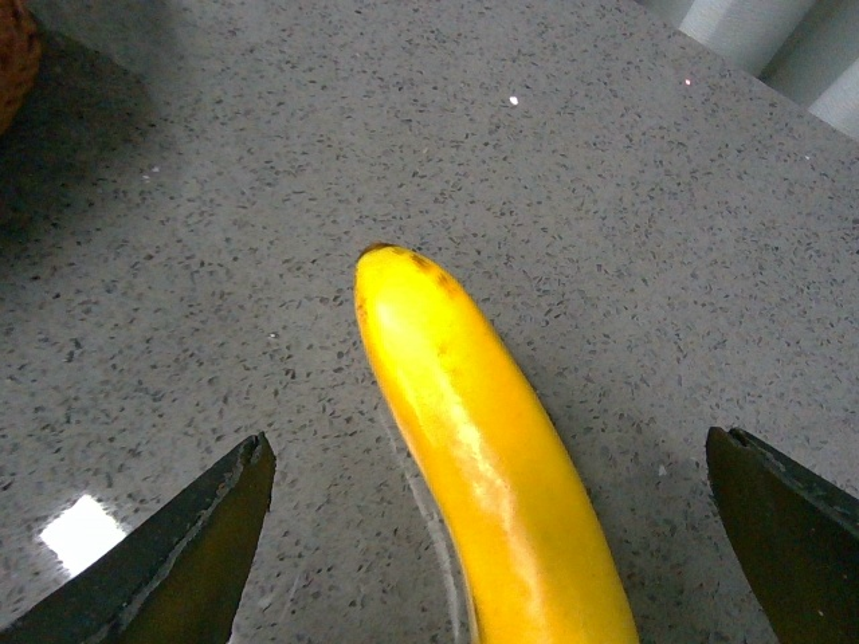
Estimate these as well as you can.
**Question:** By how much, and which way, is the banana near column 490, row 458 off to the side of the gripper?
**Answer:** Right: 0.6 cm.

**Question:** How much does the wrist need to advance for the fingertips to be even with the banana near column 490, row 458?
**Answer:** 1.6 cm.

